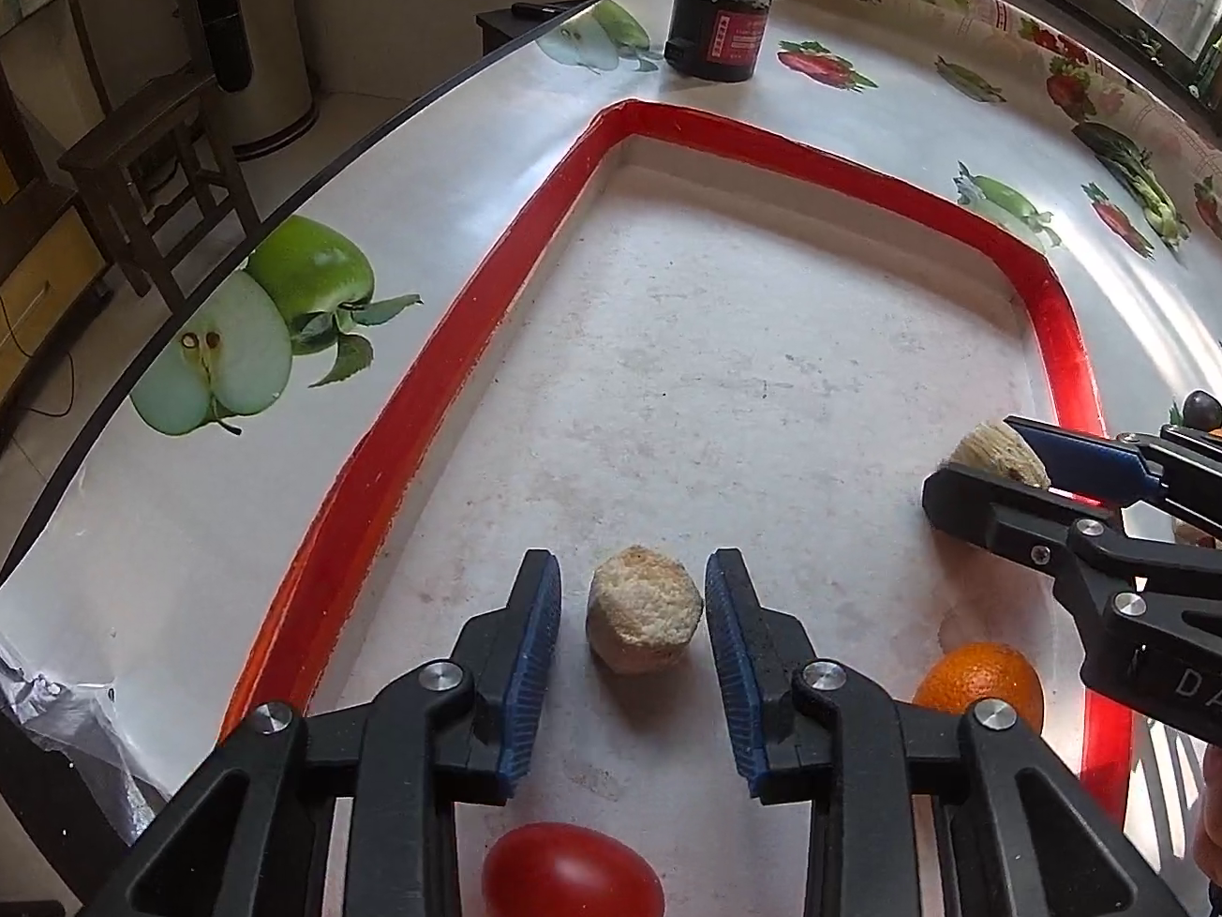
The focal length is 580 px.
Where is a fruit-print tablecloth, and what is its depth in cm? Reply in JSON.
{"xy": [220, 356], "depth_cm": 14.6}
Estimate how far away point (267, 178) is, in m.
1.372
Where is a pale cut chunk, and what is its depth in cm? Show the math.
Position in the image: (644, 609)
Edge pixels: (587, 611), (702, 611)
Span in the image = 702 - 587 = 115 px
True span ≈ 2.3 cm
Depth = focal length · true span / span in the image = 580 · 2.3 / 115 = 11.6 cm
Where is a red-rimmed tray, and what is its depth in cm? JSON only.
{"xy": [492, 328], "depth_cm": 15.6}
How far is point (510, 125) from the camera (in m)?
0.232
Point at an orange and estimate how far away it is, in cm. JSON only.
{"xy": [989, 680], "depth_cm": 10.1}
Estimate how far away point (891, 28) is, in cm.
42.7
